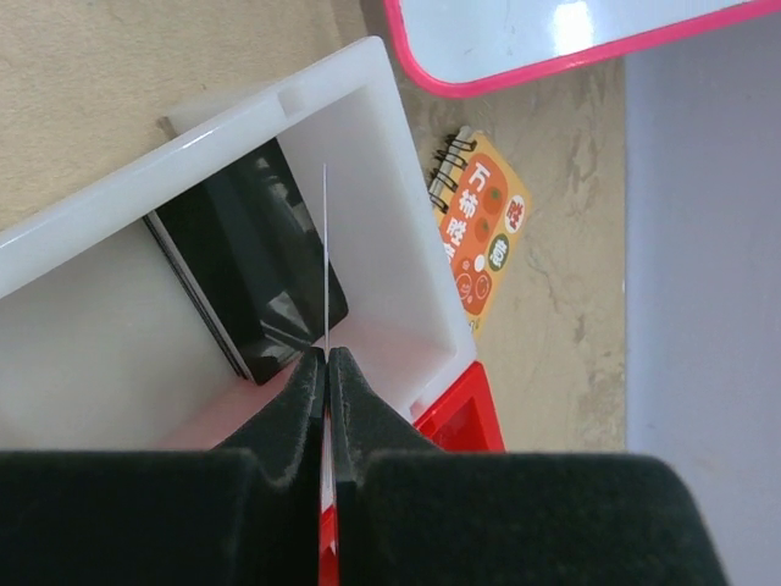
> How far does the white bin at x=29, y=342 sit to either side of the jaws in millimeters?
left: 101 mm
> Estimate how far from the lens the white bin at x=29, y=342 is. Give it in millimeters.
179 mm
